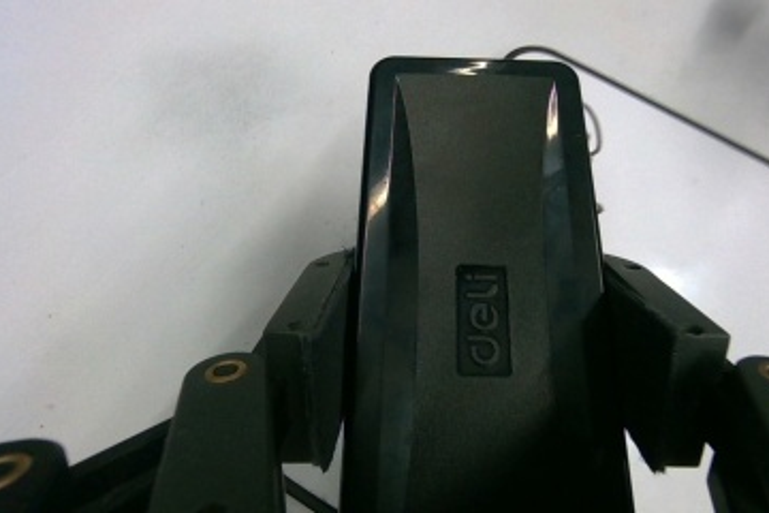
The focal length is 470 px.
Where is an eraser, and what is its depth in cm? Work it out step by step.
Location: (475, 289)
Opposite edges: (359, 285), (601, 285)
Apparent span = 601 - 359 = 242 px
Physical span: about 4.3 cm
Distance = focal length * physical span / apparent span = 470 * 4.3 / 242 = 8.4 cm
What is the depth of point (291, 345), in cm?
6.5
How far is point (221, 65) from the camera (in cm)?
19.2
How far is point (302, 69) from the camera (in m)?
0.196
